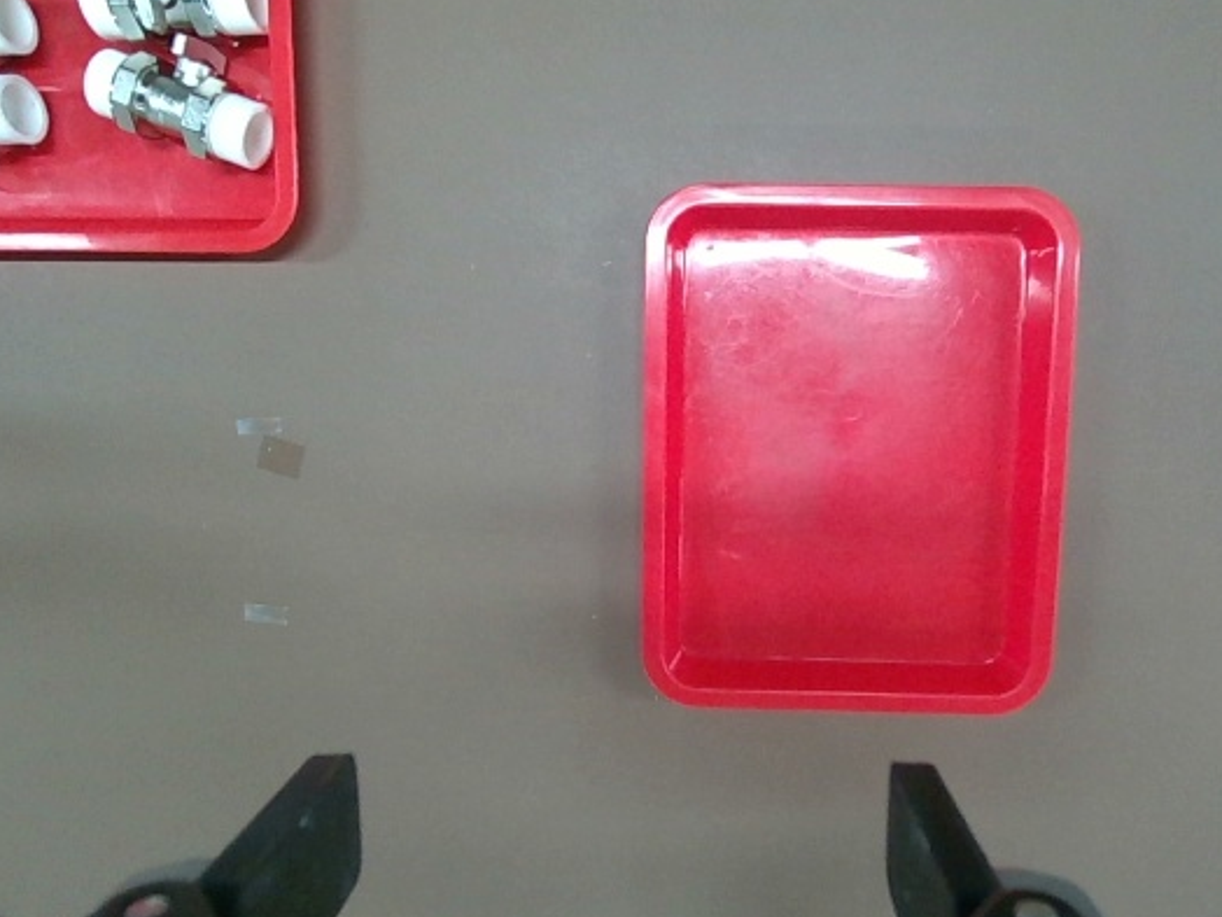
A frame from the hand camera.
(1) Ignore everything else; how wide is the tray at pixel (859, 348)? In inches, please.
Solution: around 10.2 in
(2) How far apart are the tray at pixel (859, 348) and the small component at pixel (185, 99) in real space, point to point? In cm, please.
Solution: around 43.8 cm
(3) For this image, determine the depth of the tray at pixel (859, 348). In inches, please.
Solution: around 22.9 in
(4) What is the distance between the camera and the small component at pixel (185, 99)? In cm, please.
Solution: around 53.5 cm
